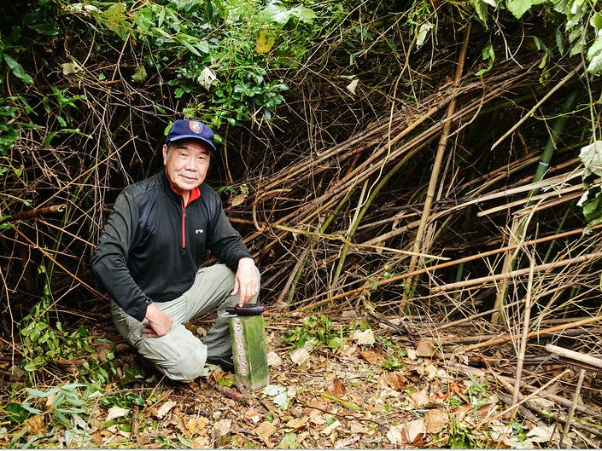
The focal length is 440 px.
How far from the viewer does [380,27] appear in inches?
127

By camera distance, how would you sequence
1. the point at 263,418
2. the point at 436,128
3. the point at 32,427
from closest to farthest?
the point at 32,427
the point at 263,418
the point at 436,128

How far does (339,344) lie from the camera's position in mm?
2977

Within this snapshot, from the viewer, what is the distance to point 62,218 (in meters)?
2.74

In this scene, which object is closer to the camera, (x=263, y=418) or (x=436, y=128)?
(x=263, y=418)

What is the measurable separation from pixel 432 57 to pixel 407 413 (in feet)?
7.69

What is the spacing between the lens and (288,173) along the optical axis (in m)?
3.40

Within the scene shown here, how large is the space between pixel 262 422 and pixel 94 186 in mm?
1654

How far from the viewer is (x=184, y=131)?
2.51 metres

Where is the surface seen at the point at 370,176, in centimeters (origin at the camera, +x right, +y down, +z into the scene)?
(52, -37, 333)

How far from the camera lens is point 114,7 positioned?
6.95 ft

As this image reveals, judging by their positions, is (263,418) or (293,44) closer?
(263,418)

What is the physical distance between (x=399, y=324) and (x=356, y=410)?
841 mm

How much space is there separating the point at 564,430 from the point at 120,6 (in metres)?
3.05

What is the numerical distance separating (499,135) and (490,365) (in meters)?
1.73

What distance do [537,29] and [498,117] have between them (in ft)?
2.13

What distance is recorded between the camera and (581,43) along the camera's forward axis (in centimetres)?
230

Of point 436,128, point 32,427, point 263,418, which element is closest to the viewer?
point 32,427

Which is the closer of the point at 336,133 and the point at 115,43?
the point at 115,43

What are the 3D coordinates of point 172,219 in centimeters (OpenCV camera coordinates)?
(-76, -4, 257)

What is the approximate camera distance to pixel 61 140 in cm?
265

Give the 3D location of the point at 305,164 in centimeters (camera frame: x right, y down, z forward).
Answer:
(3, -46, 338)

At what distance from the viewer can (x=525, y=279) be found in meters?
2.91
